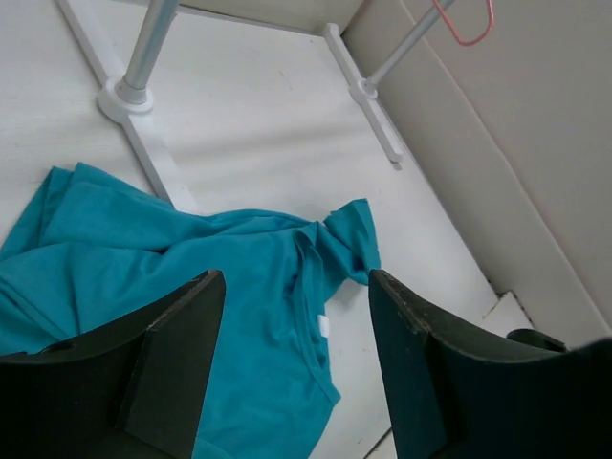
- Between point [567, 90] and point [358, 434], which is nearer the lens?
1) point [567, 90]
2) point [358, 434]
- 2
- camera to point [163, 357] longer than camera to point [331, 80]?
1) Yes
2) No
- 2
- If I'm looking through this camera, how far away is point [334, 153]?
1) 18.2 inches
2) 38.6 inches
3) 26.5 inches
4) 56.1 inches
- 3
